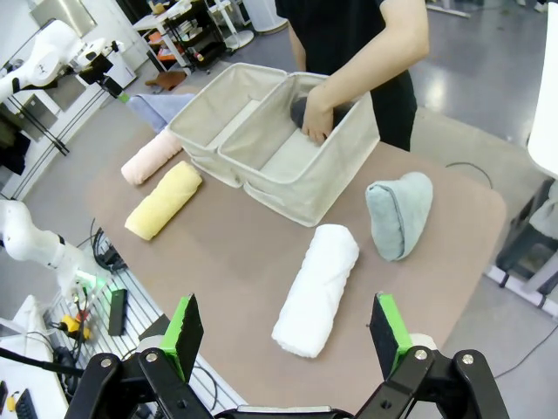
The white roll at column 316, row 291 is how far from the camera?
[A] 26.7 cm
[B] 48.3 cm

B

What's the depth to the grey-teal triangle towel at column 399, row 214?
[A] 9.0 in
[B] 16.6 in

B

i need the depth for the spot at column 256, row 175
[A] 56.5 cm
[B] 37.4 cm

A

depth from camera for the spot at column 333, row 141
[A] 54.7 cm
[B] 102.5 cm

A

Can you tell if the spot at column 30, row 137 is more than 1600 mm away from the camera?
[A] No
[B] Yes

B

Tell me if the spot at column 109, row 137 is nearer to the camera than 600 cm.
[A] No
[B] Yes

B

